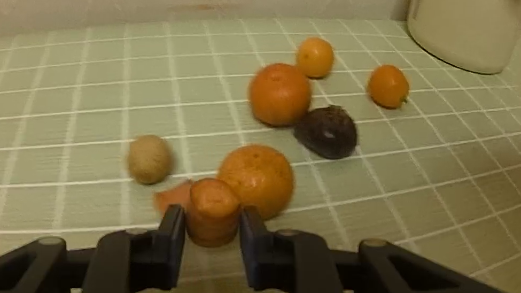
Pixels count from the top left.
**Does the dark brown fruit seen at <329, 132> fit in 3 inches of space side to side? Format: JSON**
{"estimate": true}

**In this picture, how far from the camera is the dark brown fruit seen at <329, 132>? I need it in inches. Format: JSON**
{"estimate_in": 9}

